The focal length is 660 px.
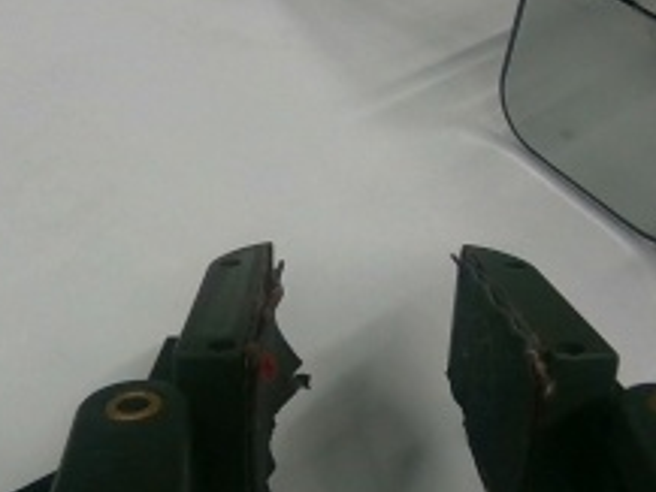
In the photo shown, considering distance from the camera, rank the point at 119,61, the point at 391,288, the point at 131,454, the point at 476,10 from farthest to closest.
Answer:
the point at 476,10 → the point at 119,61 → the point at 391,288 → the point at 131,454

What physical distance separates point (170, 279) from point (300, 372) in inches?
1.38

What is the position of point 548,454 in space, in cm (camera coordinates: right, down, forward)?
(2.4, 2.3, 7.2)

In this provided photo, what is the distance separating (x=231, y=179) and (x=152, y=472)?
10.3 cm

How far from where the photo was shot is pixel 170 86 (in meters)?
0.18

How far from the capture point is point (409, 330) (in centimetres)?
13.0

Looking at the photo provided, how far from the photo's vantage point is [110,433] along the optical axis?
6.4 cm

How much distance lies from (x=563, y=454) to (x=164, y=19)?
17.0 centimetres

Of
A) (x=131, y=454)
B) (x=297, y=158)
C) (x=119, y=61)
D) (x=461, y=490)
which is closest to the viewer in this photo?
(x=131, y=454)

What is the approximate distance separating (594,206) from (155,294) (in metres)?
0.10

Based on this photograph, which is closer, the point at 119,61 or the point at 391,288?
the point at 391,288

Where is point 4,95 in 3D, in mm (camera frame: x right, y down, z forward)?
(-86, -40, 172)

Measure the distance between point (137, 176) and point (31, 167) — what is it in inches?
1.03

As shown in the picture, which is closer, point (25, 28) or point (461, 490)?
point (461, 490)

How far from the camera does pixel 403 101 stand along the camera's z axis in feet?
0.57

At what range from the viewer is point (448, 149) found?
0.16 m

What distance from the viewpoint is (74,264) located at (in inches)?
5.43

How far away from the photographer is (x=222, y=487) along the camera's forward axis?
7.5 centimetres

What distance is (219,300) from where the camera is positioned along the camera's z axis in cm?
8.5

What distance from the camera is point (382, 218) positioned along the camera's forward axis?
14.9 cm

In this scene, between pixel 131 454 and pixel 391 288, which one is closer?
pixel 131 454

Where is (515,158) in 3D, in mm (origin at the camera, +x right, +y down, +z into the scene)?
(45, -21, 162)

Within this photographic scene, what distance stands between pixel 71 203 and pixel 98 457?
10.0 centimetres
